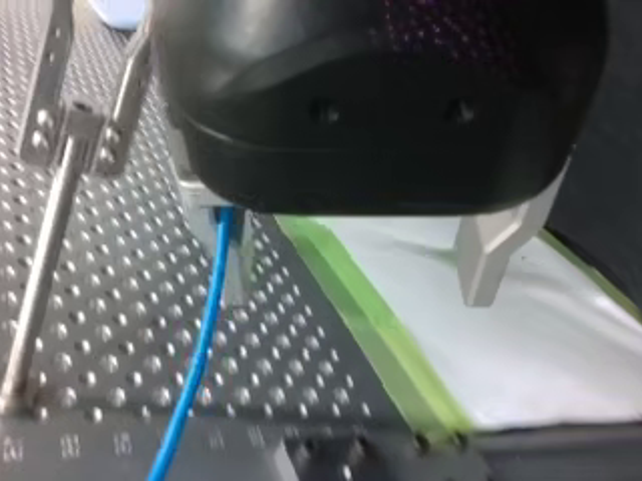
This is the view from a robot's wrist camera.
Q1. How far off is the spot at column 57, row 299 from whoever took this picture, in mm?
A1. 295 millimetres

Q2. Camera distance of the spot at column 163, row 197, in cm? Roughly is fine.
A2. 43 centimetres

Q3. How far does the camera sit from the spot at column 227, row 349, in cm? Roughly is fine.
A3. 32 centimetres

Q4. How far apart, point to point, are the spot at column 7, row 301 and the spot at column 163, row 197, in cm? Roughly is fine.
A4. 16 centimetres

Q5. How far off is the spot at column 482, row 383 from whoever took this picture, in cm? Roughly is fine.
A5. 40 centimetres

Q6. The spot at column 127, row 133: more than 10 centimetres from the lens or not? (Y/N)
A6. Y

